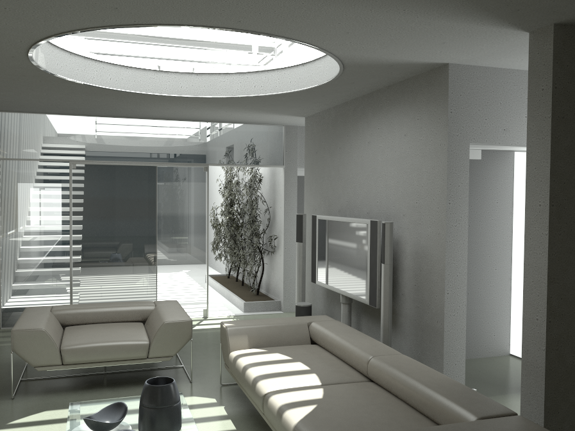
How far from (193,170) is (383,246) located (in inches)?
149

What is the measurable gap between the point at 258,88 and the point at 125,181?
2612 mm

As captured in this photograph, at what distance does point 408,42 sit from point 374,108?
1726mm

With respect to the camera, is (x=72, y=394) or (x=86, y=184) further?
(x=86, y=184)

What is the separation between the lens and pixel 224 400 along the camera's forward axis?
15.2 ft

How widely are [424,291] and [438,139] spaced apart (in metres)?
1.24

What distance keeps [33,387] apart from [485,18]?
4526 millimetres

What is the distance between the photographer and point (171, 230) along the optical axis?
25.0 ft

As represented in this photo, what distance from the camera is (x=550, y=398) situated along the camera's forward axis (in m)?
3.47

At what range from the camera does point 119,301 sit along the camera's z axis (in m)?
7.44

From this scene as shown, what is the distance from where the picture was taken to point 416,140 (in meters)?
4.81

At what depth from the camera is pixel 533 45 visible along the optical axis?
3532 millimetres

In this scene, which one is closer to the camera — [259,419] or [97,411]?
[97,411]

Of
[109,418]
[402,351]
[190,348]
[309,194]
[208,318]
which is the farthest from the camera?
[208,318]

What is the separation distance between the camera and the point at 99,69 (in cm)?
532

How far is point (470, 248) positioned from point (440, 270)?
0.40 m

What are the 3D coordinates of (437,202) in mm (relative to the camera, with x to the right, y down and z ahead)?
(1187, -106, 4518)

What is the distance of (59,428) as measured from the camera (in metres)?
4.02

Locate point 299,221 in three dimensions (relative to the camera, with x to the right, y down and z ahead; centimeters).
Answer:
(14, 7, 678)

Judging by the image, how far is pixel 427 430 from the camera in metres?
2.67

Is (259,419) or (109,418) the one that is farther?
(259,419)

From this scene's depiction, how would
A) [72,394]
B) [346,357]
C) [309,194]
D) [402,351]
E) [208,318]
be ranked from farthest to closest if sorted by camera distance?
[208,318], [309,194], [402,351], [72,394], [346,357]

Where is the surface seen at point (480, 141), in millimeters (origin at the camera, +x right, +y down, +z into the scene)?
(1512, -578, 4483)
